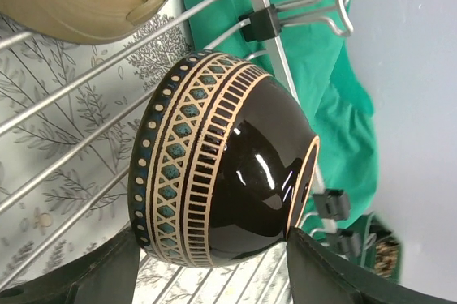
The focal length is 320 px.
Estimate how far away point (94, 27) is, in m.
0.126
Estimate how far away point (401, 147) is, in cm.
43.4
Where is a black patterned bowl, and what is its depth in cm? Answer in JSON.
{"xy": [217, 157], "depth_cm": 11.7}
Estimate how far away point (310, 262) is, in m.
0.105
